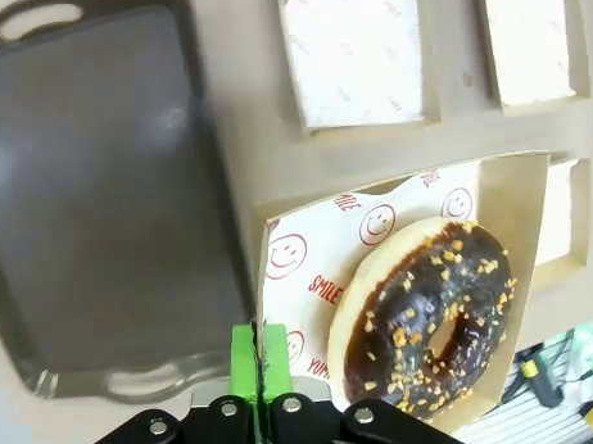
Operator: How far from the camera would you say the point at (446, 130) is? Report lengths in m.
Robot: Depth: 0.449 meters.
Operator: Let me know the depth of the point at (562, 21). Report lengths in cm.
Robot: I'd say 42.8 centimeters.
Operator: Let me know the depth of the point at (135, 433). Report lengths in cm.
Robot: The camera is 8.9 centimeters from the point at (135, 433).
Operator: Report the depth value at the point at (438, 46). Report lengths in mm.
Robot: Estimated at 421 millimeters.
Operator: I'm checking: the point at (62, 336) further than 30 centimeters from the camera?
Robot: yep
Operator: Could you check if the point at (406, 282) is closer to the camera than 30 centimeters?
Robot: yep
